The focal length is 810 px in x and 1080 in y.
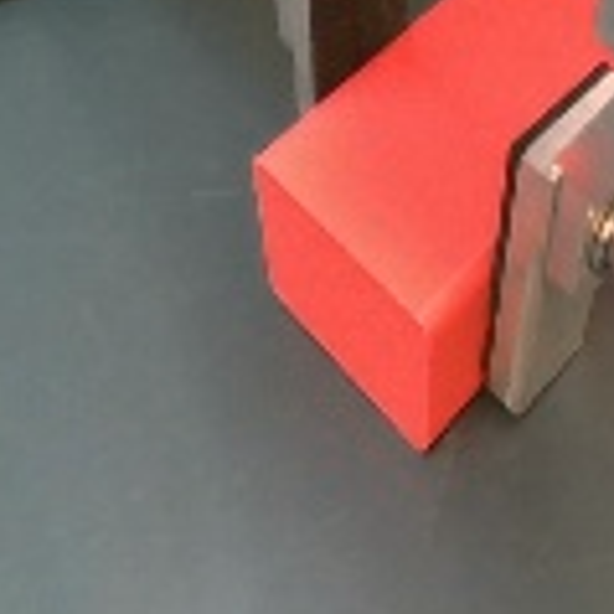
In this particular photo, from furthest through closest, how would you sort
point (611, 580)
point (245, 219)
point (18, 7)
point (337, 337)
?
point (18, 7)
point (245, 219)
point (337, 337)
point (611, 580)

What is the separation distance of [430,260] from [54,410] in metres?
0.071

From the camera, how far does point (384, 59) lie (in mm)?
148

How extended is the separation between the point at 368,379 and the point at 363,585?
2.8cm

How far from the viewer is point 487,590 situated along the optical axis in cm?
12.1

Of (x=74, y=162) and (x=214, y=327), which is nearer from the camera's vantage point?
(x=214, y=327)

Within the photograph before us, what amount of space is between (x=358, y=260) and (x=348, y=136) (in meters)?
0.020

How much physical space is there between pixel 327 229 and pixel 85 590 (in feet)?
0.190

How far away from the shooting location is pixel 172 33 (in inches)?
7.95

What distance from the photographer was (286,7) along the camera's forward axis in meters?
0.144

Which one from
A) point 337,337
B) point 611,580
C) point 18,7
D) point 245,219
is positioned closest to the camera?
point 611,580

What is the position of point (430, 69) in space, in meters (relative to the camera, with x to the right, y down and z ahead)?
(0.022, -0.031, 0.146)

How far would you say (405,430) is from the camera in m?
0.136

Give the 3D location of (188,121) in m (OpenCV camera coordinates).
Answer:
(-0.026, -0.030, 0.185)

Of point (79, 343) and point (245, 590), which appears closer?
point (245, 590)

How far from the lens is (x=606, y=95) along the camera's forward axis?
11.2 centimetres

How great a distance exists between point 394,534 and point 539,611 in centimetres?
2.5

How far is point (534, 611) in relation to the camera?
0.119 meters

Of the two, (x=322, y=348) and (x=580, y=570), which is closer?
(x=580, y=570)

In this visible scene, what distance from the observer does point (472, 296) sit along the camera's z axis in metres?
0.125

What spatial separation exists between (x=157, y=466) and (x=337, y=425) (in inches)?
1.23

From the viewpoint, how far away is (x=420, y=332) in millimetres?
120

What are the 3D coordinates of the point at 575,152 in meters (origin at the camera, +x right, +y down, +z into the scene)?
(0.036, -0.016, 0.109)
